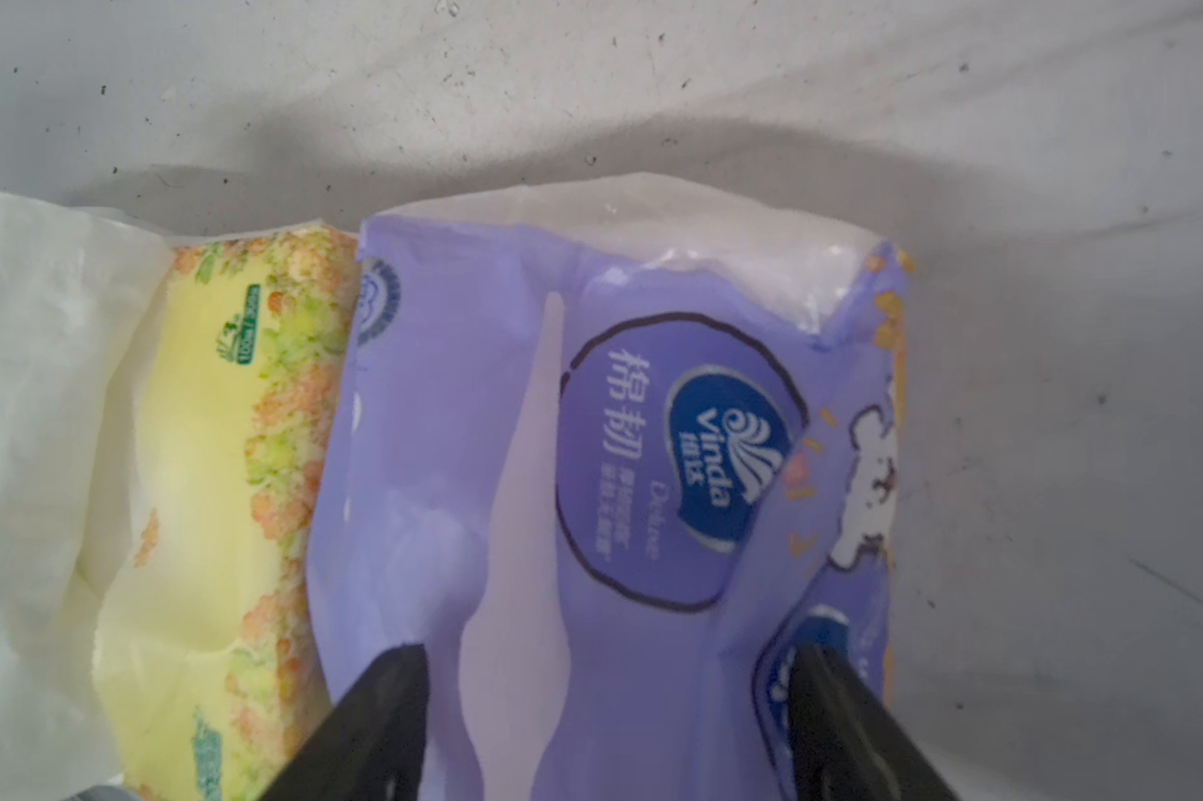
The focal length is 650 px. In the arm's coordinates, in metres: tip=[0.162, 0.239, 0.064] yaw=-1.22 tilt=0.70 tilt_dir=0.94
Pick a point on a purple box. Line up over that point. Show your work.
Purple box: pixel (609, 436)
Where the gripper would land: (616, 683)
Error right in the picture ≈ -0.001 m
Error up in the picture ≈ 0.033 m
Picture right, in the arm's axes = (cos(yaw), sin(yaw)) = (cos(-1.22), sin(-1.22)) = (0.344, -0.939)
Picture up, in the arm's axes = (-sin(yaw), cos(yaw)) = (0.939, 0.344)
Move = error right × picture right + error up × picture up = -0.001 × (0.344, -0.939) + 0.033 × (0.939, 0.344) = (0.031, 0.012) m
Goal = tip + move = (0.162, 0.239) + (0.031, 0.012) = (0.193, 0.251) m
Length of the move = √(0.031² + 0.012²) = 0.033 m
Lined up to begin with (within 0.02 m)? 0.033 ≥ 0.02, so no
